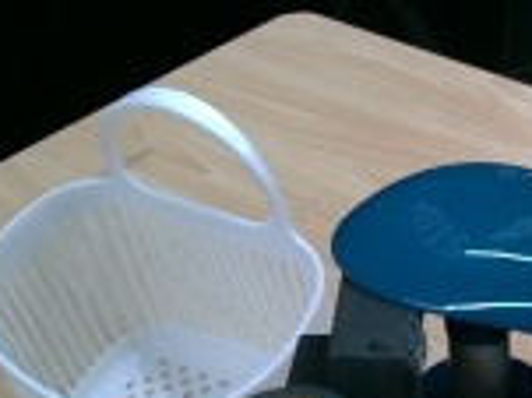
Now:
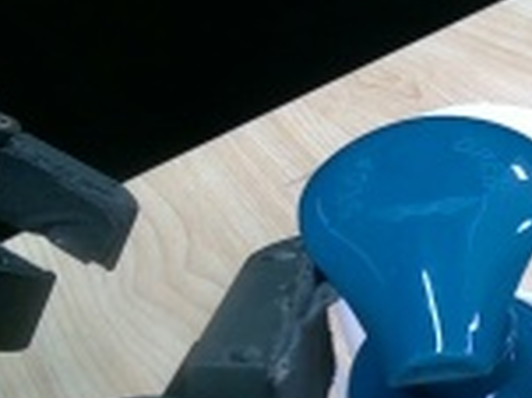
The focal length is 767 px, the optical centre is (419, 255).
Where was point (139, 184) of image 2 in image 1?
out of view
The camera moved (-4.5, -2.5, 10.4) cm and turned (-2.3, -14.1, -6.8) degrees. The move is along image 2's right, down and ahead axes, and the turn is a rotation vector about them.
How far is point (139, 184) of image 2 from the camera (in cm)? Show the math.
In image 1: out of view, so can't triangulate
Estimated depth ~ 41.0 cm
